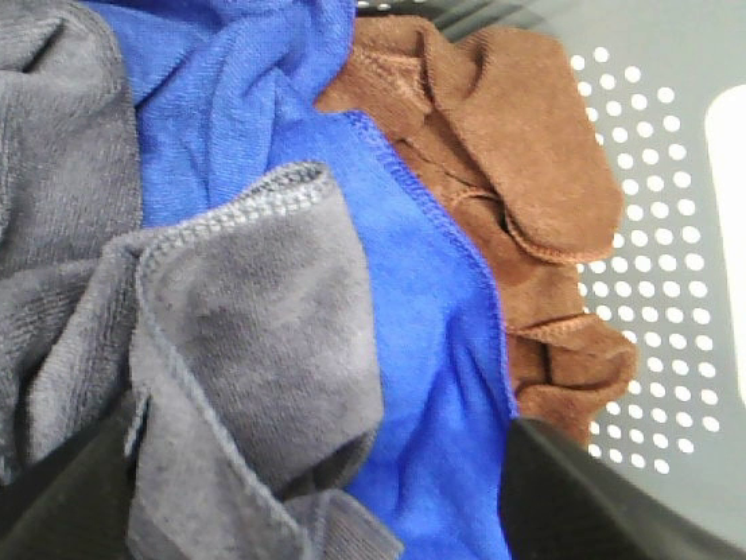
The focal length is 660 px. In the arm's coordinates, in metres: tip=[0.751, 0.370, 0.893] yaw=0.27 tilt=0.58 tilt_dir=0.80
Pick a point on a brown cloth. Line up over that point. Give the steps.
Brown cloth: pixel (504, 147)
Spot straight below the gripper: (189, 394)
Gap right in the image ≈ 0.132 m
Gap up in the image ≈ 0.078 m
Image right, in the arm's axes = (cos(yaw), sin(yaw)) = (cos(0.27), sin(0.27)) = (0.964, 0.267)
Image up, in the arm's axes = (-sin(yaw), cos(yaw)) = (-0.267, 0.964)
Move = gap right × image right + gap up × image up = 0.132 × (0.964, 0.267) + 0.078 × (-0.267, 0.964) = (0.106, 0.110) m
Goal = tip + move = (0.751, 0.370) + (0.106, 0.110) = (0.857, 0.480) m
Distance to move = √(0.106² + 0.110²) = 0.153 m
Lined up to begin with (within 0.02 m)? 0.153 ≥ 0.02, so no
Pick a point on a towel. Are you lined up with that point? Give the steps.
Towel: pixel (234, 337)
Spot straight below the gripper: (189, 394)
Gap right in the image ≈ 0.013 m
Gap up in the image ≈ 0.015 m
Image right, in the arm's axes = (cos(yaw), sin(yaw)) = (cos(0.27), sin(0.27)) = (0.964, 0.267)
Image up, in the arm's axes = (-sin(yaw), cos(yaw)) = (-0.267, 0.964)
Move = gap right × image right + gap up × image up = 0.013 × (0.964, 0.267) + 0.015 × (-0.267, 0.964) = (0.009, 0.018) m
Goal = tip + move = (0.751, 0.370) + (0.009, 0.018) = (0.760, 0.388) m
Distance to move = √(0.009² + 0.018²) = 0.02012 m
Lined up (within 0.02 m)? 0.02012 ≥ 0.02, so no
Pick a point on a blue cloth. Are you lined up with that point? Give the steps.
Blue cloth: pixel (423, 337)
Spot straight below the gripper: (189, 394)
Gap right in the image ≈ 0.111 m
Gap up in the image ≈ 0.004 m
Image right, in the arm's axes = (cos(yaw), sin(yaw)) = (cos(0.27), sin(0.27)) = (0.964, 0.267)
Image up, in the arm's axes = (-sin(yaw), cos(yaw)) = (-0.267, 0.964)
Move = gap right × image right + gap up × image up = 0.111 × (0.964, 0.267) + 0.004 × (-0.267, 0.964) = (0.106, 0.033) m
Goal = tip + move = (0.751, 0.370) + (0.106, 0.033) = (0.857, 0.403) m
Distance to move = √(0.106² + 0.033²) = 0.111 m
Lined up (within 0.02 m)? 0.111 ≥ 0.02, so no
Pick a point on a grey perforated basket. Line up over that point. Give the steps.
Grey perforated basket: pixel (667, 133)
Spot straight below the gripper: (189, 394)
Gap right in the image ≈ 0.174 m
Gap up in the image ≈ 0.082 m
Image right, in the arm's axes = (cos(yaw), sin(yaw)) = (cos(0.27), sin(0.27)) = (0.964, 0.267)
Image up, in the arm's axes = (-sin(yaw), cos(yaw)) = (-0.267, 0.964)
Move = gap right × image right + gap up × image up = 0.174 × (0.964, 0.267) + 0.082 × (-0.267, 0.964) = (0.146, 0.126) m
Goal = tip + move = (0.751, 0.370) + (0.146, 0.126) = (0.897, 0.496) m
Distance to move = √(0.146² + 0.126²) = 0.193 m
Lined up to begin with (within 0.02 m)? 0.193 ≥ 0.02, so no
